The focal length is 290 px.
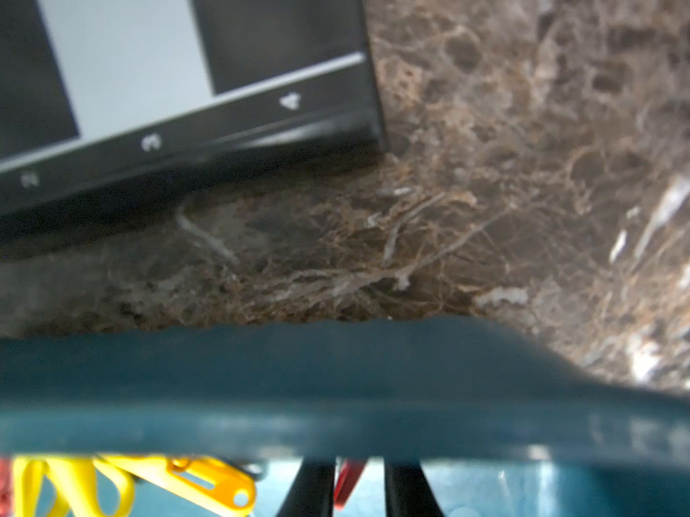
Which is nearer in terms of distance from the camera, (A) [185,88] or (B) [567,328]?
(A) [185,88]

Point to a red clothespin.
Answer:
(346,481)

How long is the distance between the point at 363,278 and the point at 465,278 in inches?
1.25

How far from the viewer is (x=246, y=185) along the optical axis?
0.09 m

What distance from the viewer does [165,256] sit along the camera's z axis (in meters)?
0.10

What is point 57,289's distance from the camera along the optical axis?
0.351 feet

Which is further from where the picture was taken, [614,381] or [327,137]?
[614,381]

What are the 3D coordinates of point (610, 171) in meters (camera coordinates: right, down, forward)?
(0.076, -0.023, 0.080)

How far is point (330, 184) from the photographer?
9.1 centimetres

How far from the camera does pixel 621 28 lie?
7.6cm

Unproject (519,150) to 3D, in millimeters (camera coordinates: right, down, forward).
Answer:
(51, -29, 83)

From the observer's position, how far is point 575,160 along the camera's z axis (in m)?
0.08

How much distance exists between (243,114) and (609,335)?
4.60 inches

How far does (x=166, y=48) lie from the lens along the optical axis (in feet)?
0.21

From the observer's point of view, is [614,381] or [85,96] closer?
[85,96]

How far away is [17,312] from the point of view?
0.361ft
